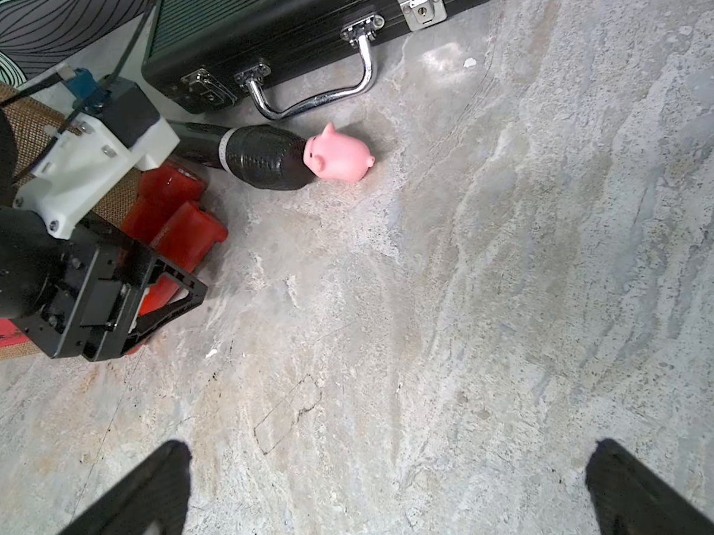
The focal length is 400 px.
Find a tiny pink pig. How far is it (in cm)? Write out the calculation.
Pixel: (340, 158)
Endpoints: (308, 139), (364, 174)
Size in pixels = √((364 − 308)² + (174 − 139)²) = 66 px
Actual size ≈ 4.4 cm
Depth = focal length × actual size ÷ size in pixels = 400 × 4.4 ÷ 66 = 26.7 cm
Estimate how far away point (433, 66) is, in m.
0.294
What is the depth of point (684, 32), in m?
0.226
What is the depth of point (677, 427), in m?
0.177
